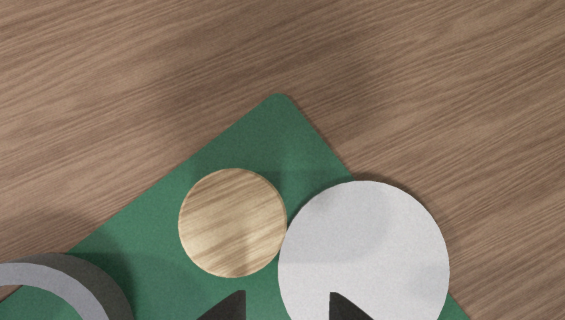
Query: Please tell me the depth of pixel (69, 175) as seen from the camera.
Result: 18.0 centimeters
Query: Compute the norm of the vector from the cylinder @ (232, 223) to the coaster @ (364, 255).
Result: 8.3 centimeters
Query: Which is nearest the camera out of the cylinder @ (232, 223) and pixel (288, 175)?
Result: the cylinder @ (232, 223)
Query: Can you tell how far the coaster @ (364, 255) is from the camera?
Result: 18.5 centimeters
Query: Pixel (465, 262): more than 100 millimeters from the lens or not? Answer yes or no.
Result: yes
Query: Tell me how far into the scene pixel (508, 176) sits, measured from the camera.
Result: 20.5 centimeters
